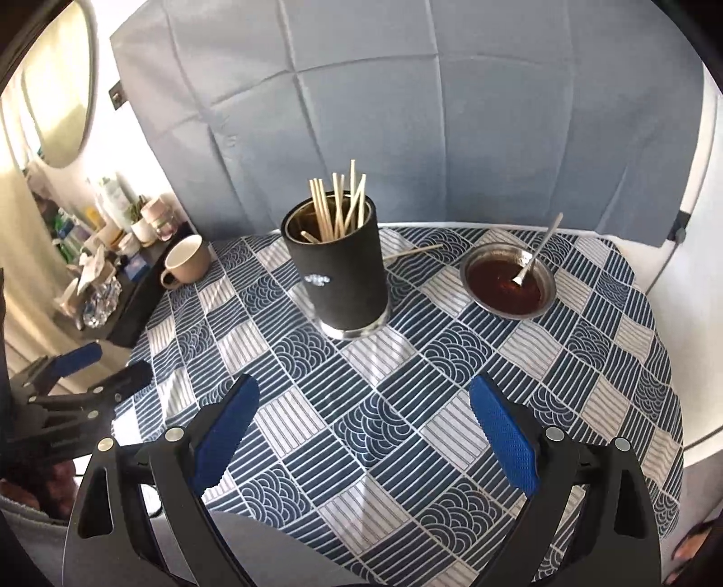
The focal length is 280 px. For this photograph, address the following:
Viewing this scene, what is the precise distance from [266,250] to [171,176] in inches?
11.85

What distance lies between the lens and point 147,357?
0.415 metres

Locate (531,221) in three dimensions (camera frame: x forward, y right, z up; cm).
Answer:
(44.4, 32.7, 15.1)

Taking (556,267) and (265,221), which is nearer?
(556,267)

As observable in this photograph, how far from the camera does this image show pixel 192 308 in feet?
1.554

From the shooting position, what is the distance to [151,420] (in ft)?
1.077

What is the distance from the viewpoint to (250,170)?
45.1cm

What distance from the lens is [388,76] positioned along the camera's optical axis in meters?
0.294

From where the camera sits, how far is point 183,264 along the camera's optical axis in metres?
0.466

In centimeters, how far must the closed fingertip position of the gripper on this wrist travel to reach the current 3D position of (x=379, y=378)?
21.7

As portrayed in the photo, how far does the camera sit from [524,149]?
0.338m

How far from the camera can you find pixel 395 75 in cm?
29.1

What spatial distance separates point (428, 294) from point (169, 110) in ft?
1.937

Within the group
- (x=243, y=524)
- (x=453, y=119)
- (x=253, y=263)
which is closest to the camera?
(x=243, y=524)

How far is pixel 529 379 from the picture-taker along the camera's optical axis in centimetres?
29.3

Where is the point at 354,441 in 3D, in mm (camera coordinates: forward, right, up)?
(291, -8, -162)

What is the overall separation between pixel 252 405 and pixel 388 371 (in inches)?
9.90

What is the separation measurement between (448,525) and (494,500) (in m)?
0.057

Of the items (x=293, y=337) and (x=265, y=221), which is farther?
(x=265, y=221)

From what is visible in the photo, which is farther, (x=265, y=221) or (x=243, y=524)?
(x=265, y=221)

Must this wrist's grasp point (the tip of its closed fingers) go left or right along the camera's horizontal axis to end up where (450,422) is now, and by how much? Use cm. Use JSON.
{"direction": "right", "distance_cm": 10.2}

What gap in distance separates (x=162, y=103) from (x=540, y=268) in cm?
73.3

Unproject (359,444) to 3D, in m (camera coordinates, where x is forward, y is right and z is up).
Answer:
(0.287, -0.002, -0.165)

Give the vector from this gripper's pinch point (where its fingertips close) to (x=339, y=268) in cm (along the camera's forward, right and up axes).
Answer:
(15.9, -2.3, 7.0)

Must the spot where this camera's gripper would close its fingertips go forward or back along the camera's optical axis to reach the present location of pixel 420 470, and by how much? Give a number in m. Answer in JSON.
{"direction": "forward", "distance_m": 0.128}

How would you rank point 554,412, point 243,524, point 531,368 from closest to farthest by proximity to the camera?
point 243,524
point 554,412
point 531,368

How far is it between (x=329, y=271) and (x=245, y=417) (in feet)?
0.681
